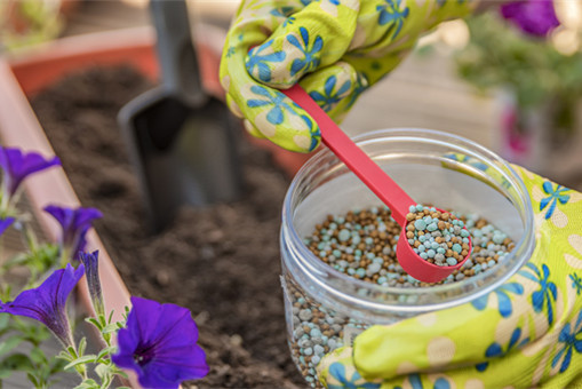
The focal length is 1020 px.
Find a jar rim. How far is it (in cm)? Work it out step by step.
Position in the image: (464, 298)
Endpoints: (281, 240), (533, 224)
Size in pixels = √((533 − 281)² + (240 − 224)²) = 253 px
Real size ≈ 10.3 cm
Distance from the camera = focal length × real size / size in pixels = 1020 × 10.3 / 253 = 41.5 cm
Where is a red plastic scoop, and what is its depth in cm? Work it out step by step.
Position in the image: (375, 185)
Endpoints: (297, 85), (441, 279)
Size in pixels = √((441 − 297)² + (279 − 85)²) = 242 px
Real size ≈ 10.4 cm
Distance from the camera = focal length × real size / size in pixels = 1020 × 10.4 / 242 = 43.8 cm
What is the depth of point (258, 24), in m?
0.453
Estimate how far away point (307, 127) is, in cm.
43.1
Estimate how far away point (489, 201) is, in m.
0.464
